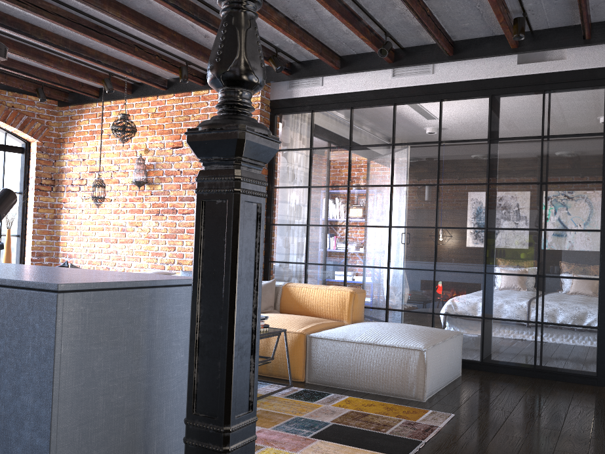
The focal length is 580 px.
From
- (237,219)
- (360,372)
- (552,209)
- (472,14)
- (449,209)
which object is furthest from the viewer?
(449,209)

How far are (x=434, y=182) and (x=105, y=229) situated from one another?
3.81 metres

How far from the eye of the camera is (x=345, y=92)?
5531 mm

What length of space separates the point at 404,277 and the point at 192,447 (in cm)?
381

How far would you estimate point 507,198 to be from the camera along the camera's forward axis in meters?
4.80

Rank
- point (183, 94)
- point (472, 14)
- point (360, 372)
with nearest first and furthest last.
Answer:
point (360, 372), point (472, 14), point (183, 94)

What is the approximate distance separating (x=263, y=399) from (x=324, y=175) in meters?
2.60

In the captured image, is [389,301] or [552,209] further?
[389,301]

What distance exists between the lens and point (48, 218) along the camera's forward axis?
23.4ft

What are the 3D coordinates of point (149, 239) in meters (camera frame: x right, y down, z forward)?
(-1.68, 0.14, 6.40)

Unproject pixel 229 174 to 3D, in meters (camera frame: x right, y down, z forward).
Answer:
(-0.19, -0.14, 1.56)

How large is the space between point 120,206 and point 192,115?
1375 millimetres

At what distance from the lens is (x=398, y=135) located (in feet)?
17.3

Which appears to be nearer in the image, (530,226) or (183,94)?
(530,226)

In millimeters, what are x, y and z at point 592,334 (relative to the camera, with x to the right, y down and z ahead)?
(2238, 826, 4434)

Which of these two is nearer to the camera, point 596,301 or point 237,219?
point 237,219

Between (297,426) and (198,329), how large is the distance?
169 cm

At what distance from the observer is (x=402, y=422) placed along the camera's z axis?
127 inches

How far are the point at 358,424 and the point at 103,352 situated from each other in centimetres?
193

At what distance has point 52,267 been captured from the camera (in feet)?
7.51

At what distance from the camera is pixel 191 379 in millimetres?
1587

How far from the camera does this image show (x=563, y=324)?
4540 mm

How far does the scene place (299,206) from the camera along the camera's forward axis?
5.74 meters
